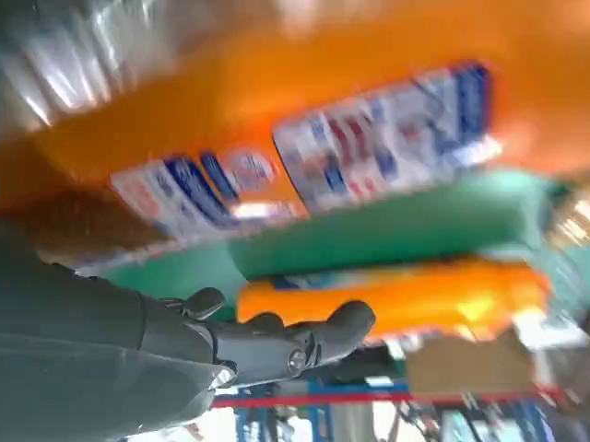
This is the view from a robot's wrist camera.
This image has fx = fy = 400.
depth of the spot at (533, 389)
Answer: about 0.764 meters
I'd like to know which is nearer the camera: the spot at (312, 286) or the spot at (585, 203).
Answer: the spot at (585, 203)
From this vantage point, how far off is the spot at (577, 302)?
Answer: about 0.559 meters
